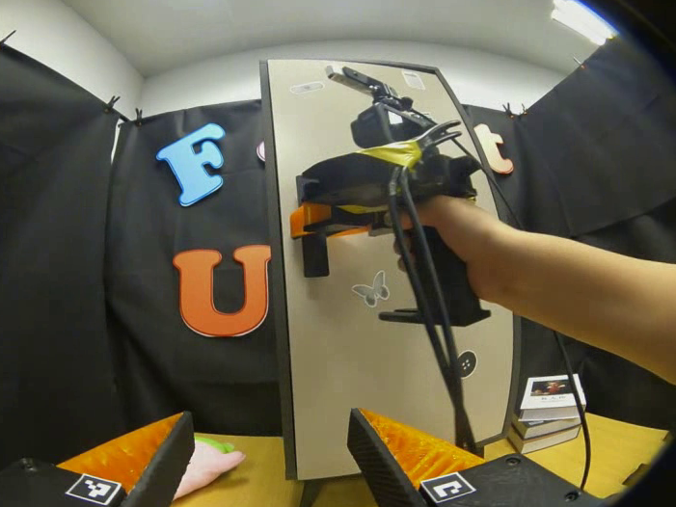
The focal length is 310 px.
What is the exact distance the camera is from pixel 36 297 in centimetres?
47.3

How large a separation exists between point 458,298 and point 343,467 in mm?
325

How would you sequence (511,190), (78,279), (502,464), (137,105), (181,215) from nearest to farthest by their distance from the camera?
1. (502,464)
2. (78,279)
3. (181,215)
4. (511,190)
5. (137,105)

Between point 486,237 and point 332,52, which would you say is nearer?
point 486,237

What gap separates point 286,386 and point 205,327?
46.2 centimetres

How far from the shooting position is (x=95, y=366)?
0.598 m

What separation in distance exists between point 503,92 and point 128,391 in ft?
7.355

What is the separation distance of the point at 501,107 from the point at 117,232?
1.793 m

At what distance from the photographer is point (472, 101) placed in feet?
4.190

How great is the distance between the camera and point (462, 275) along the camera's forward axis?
22.0 centimetres

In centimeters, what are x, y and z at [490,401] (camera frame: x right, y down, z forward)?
(25.2, 24.8, 39.1)

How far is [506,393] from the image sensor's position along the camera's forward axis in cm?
39.7

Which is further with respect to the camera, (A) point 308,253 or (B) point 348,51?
(B) point 348,51

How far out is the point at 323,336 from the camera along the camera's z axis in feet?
1.230

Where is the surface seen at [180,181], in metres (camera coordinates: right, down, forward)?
(-0.471, -0.263, 0.839)

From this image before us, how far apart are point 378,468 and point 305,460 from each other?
0.325 m

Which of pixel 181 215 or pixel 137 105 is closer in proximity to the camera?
pixel 181 215

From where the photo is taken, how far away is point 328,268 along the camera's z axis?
0.388 meters

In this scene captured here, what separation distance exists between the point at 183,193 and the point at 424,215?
2.666 feet

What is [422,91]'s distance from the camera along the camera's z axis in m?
0.507

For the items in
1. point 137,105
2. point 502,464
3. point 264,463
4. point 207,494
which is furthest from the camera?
point 137,105

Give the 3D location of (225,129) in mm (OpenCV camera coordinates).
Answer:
(-356, -484, 916)

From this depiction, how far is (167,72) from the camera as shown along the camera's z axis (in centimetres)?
134.3
